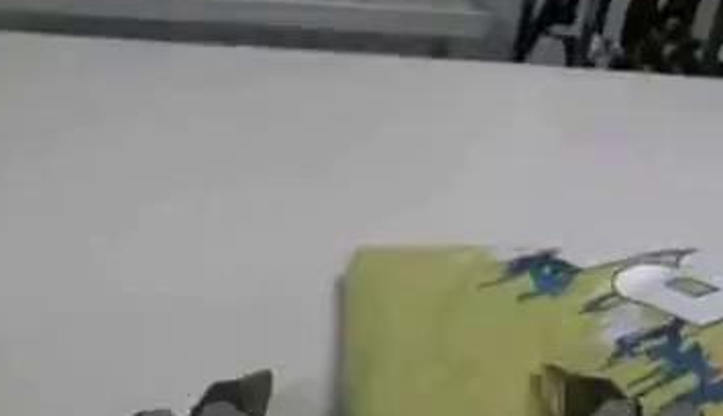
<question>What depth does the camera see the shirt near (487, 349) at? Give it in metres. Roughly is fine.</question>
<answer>0.25 m.</answer>
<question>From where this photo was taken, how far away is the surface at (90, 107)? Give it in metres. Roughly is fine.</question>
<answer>0.43 m.</answer>
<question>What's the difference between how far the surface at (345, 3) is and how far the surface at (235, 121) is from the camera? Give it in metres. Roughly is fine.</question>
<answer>0.58 m.</answer>
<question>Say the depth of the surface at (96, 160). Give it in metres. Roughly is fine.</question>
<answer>0.36 m.</answer>
